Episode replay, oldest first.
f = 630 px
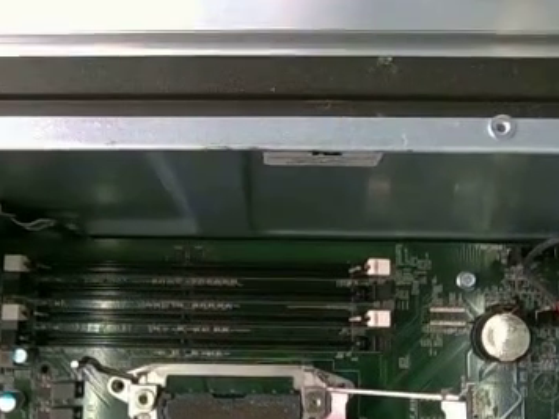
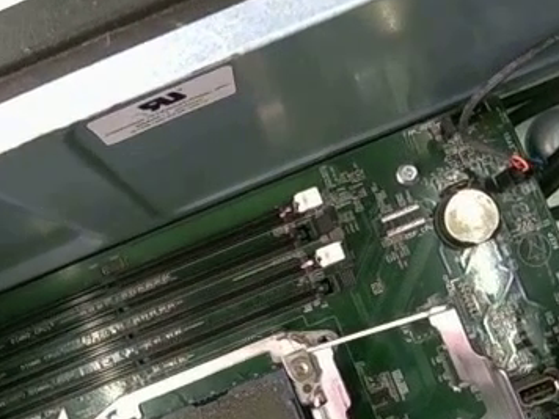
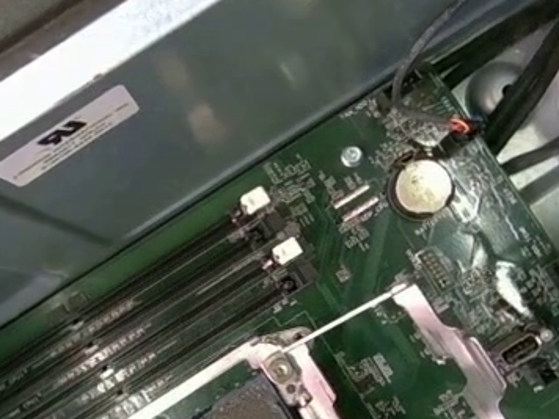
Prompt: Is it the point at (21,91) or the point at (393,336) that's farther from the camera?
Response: the point at (393,336)

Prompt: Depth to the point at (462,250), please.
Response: 23.0 cm

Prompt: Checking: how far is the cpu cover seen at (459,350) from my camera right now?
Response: 22.1 cm

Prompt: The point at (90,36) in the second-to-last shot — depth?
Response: 8.7 cm

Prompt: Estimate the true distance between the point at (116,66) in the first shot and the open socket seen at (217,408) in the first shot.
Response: 16.8 cm

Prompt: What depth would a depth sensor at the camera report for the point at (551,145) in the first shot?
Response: 12.2 cm

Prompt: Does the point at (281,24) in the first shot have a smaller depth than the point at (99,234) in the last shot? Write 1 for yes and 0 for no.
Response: 0

